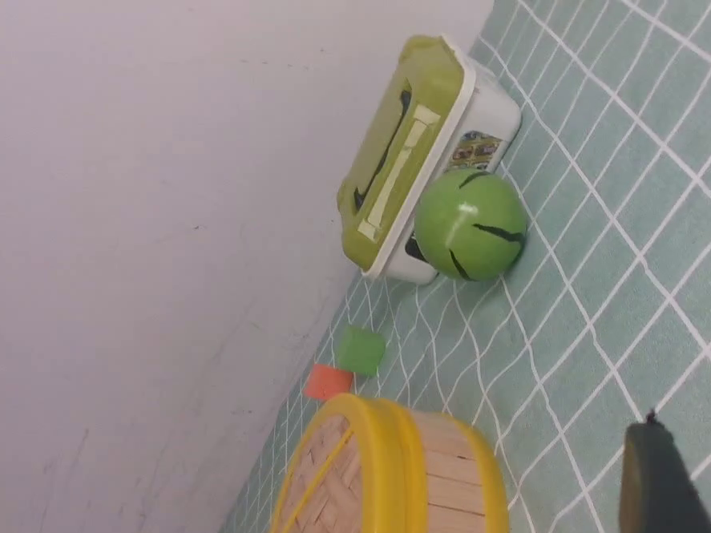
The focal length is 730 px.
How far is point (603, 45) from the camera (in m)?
0.490
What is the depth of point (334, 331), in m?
0.888
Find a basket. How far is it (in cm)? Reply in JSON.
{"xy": [389, 510], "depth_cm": 38.6}
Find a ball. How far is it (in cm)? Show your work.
Position in the image: (471, 217)
Endpoints: (414, 224), (527, 224)
Size in the image = 527 - 414 = 113 px
Actual size ~ 7.6 cm
Depth = focal length * actual size / size in the image = 730 * 7.6 / 113 = 49.1 cm
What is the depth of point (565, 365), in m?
0.413
